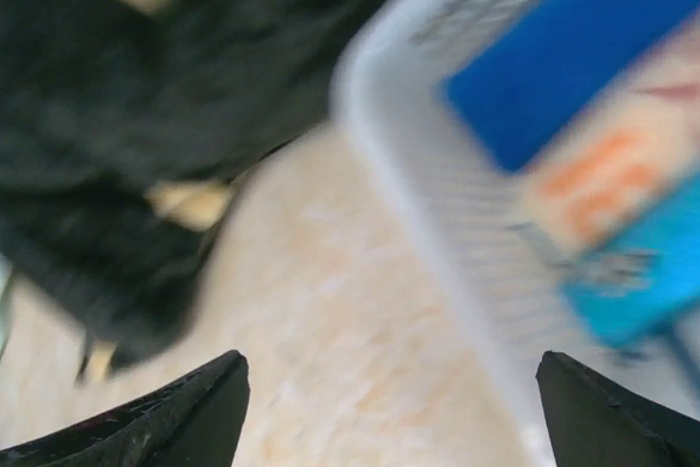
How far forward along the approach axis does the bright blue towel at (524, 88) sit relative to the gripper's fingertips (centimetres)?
14.2

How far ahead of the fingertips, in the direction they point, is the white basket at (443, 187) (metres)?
0.122

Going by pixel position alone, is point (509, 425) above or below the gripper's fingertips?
Below.

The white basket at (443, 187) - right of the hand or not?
Yes.

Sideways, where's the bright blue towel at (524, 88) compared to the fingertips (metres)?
0.056 right

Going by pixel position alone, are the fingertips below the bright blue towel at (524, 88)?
Yes.

